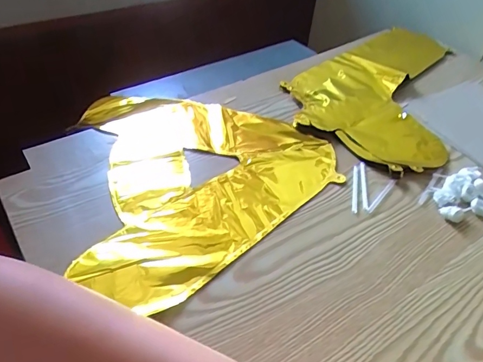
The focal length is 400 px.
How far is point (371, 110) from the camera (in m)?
0.646
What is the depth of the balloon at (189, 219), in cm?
49.8
